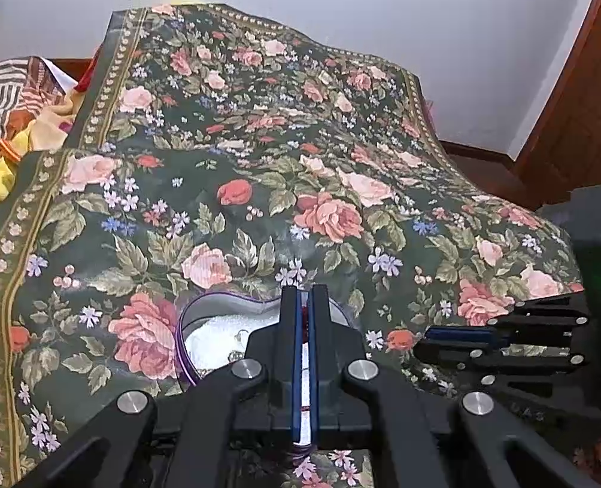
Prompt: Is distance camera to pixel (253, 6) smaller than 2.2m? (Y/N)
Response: Y

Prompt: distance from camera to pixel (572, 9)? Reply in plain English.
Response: I'd estimate 1.428m.

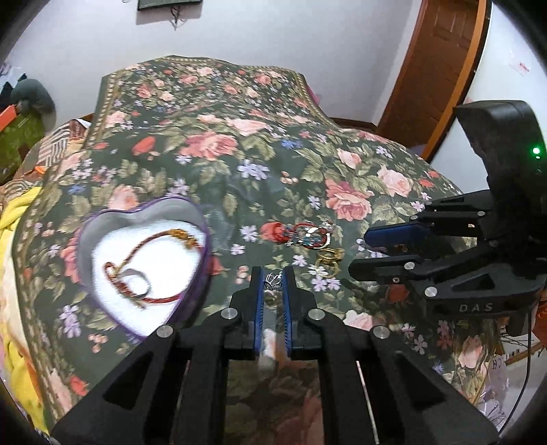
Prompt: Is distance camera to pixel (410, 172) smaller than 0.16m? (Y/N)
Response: N

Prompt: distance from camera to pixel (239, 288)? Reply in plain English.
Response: I'd estimate 0.141m.

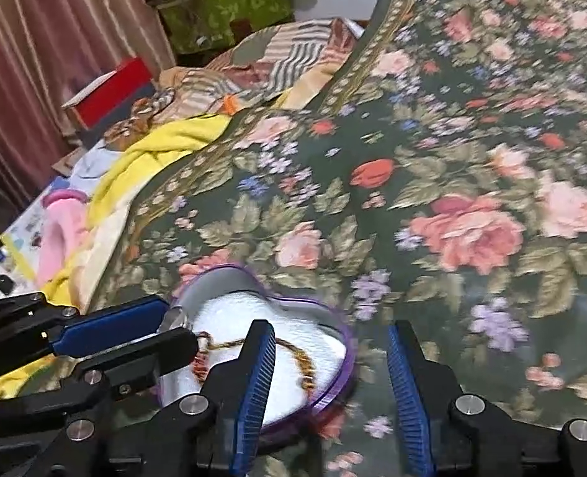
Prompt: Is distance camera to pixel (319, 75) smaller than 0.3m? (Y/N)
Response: N

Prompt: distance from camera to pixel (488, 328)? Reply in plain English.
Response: I'd estimate 0.166m.

